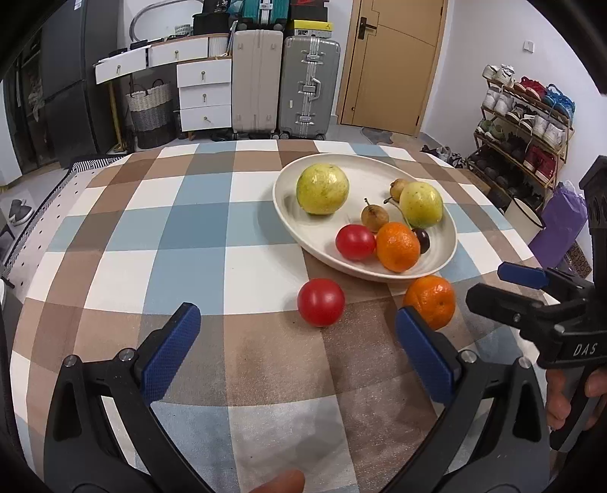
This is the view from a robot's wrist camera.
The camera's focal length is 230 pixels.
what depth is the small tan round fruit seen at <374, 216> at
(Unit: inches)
That's 8.2 inches.

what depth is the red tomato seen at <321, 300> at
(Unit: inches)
That's 5.4 inches.

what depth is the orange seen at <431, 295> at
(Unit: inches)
That's 5.3 inches.

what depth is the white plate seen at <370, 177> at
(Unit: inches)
That's 11.5 inches.

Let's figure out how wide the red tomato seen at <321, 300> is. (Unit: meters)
My estimate is 0.030 meters.

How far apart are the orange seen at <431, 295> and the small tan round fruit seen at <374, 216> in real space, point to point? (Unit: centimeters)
Roughly 9.6 centimeters.

